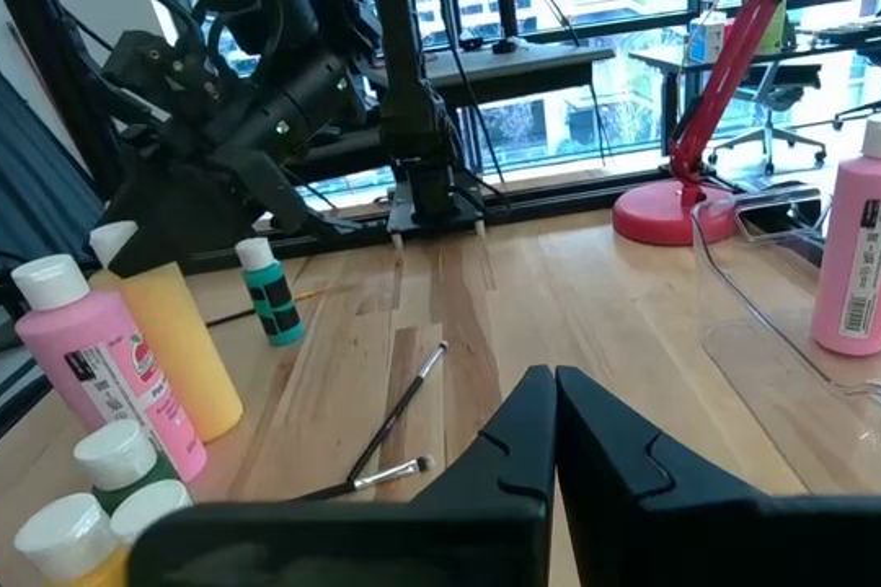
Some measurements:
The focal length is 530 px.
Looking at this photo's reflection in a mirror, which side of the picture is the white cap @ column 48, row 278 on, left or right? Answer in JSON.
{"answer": "right"}
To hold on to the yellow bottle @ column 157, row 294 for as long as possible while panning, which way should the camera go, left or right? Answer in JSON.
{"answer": "left"}
